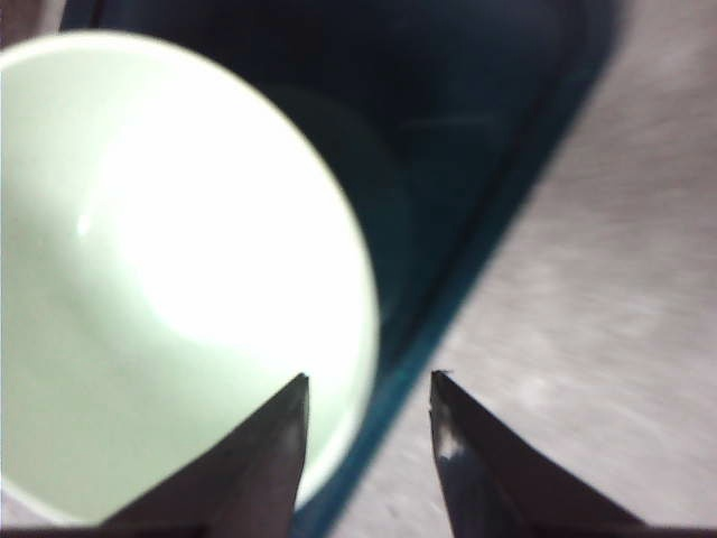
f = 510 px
Prompt: Estimate the camera's range to the point at (21, 437). Tell me briefly.
Response: The depth is 15.6 centimeters.

Prompt: Between the point at (511, 474) and the point at (168, 488), what's the distance? Tell me briefly.
Response: Straight line: 5.2 centimeters.

Prompt: Find the depth of the point at (212, 173). Tell me briefly.
Response: Looks like 16.4 centimeters.

Prompt: Say how far the point at (21, 437) is from the point at (224, 57). Tell me briefly.
Response: It's about 13.5 centimeters.

Prompt: Camera distance of the point at (511, 474)? Tell me briefly.
Response: It's about 7.9 centimeters away.

Prompt: what depth is the point at (607, 218) at
Tell me briefly.
Response: I'd estimate 16.2 centimeters.

Prompt: Give the depth of the point at (224, 57) relative to the camera. Tell me briefly.
Response: That's 16.4 centimeters.

